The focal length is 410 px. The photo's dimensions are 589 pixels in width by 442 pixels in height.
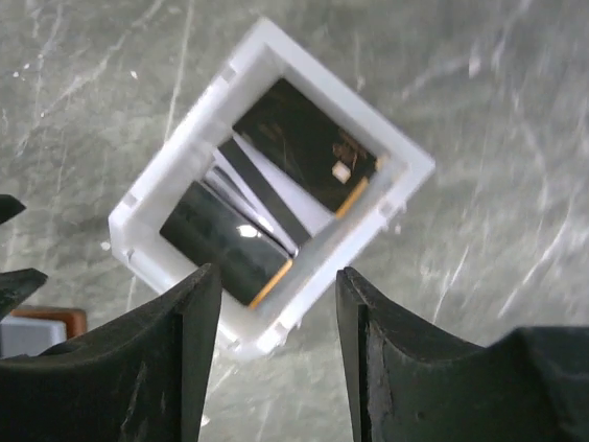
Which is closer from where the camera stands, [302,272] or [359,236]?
[359,236]

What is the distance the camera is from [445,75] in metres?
0.282

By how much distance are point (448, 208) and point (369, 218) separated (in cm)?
10.1

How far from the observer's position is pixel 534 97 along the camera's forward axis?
279 millimetres

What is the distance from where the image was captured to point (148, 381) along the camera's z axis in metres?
0.077

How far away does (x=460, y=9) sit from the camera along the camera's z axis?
276mm

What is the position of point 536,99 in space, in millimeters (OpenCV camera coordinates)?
(165, -83, 279)

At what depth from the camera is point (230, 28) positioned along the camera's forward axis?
11.41 inches

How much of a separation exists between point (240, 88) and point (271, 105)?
0.136 ft

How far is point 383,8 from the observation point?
0.918 ft

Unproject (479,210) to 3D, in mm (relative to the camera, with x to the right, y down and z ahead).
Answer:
(132, -7, 291)

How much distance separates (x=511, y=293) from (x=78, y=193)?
33.2cm

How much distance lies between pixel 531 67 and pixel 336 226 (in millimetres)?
170

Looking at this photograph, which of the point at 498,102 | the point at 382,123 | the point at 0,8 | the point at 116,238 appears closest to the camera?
the point at 382,123

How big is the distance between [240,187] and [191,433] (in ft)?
0.607

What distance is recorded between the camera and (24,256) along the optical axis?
0.324 meters

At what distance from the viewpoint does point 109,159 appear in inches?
12.16

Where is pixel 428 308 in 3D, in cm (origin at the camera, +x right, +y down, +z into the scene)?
(9.9, 6.5, 30.2)

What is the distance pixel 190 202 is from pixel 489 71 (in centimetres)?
22.4

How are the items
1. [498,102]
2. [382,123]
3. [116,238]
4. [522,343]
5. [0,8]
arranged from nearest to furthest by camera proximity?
[522,343], [382,123], [116,238], [498,102], [0,8]

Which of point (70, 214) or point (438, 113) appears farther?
point (70, 214)

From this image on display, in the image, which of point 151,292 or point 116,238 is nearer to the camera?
point 116,238

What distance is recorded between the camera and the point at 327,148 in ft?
0.905
